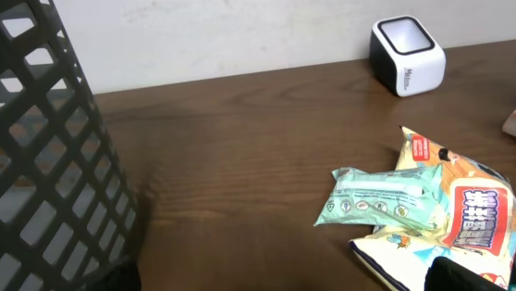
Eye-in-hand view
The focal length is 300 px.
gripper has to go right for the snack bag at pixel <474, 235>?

Yes.

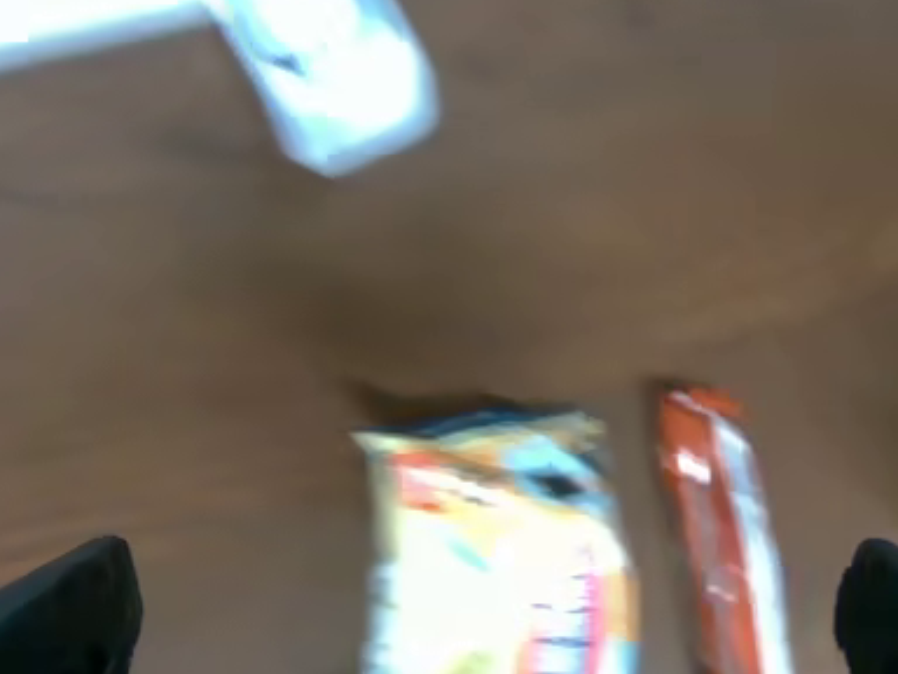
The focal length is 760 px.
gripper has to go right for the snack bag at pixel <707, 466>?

Yes.

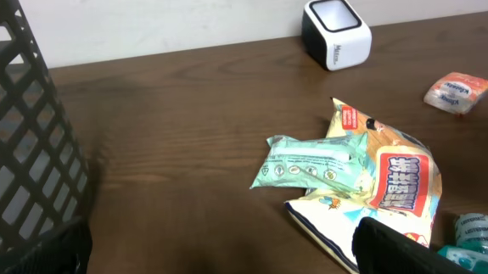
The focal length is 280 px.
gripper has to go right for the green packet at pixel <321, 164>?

Yes.

